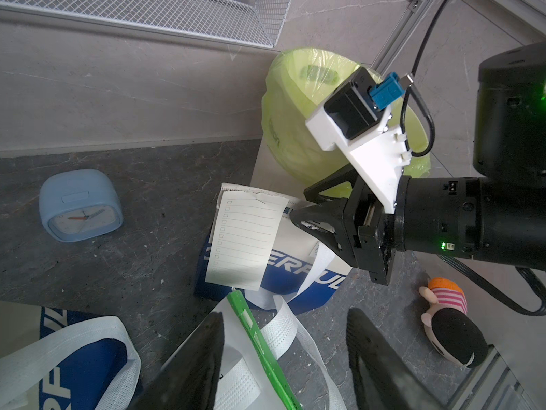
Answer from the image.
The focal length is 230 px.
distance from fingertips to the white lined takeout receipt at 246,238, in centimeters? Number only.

18.2

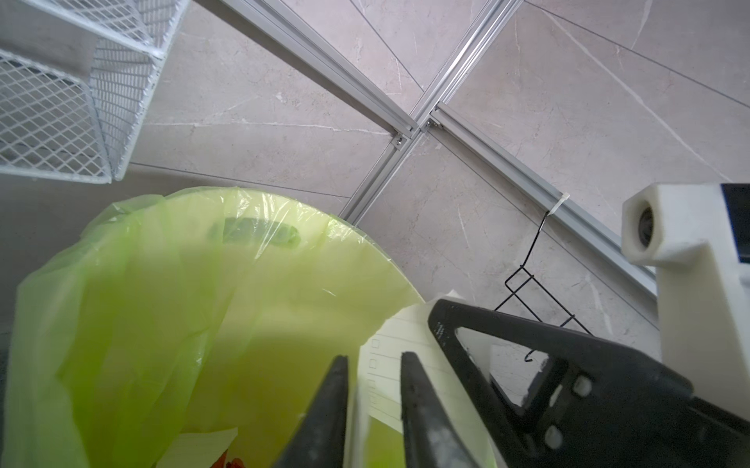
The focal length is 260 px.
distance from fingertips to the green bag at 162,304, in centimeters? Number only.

15.9

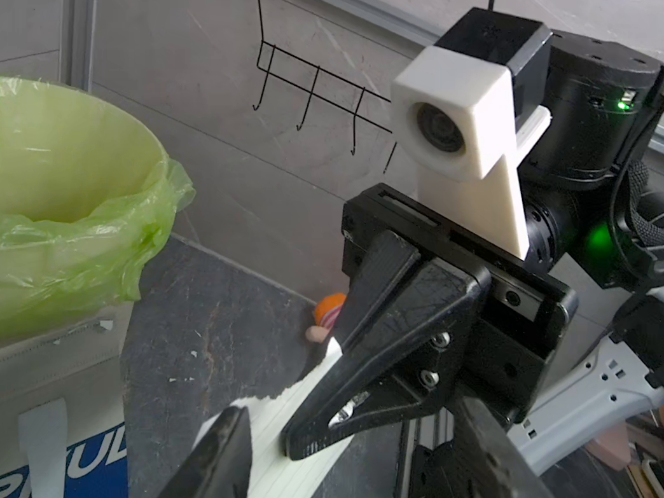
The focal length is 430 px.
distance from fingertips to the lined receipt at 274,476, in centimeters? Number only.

6.3

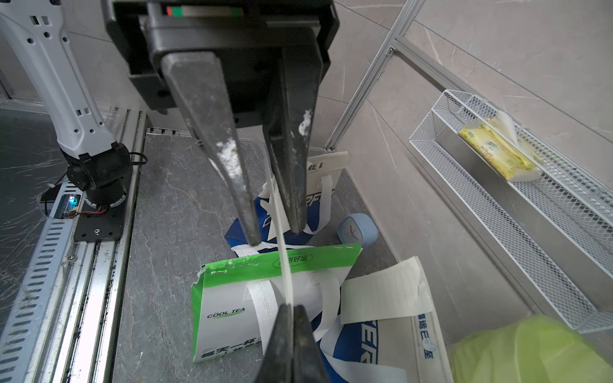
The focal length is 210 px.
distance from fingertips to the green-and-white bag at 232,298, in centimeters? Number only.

16.9

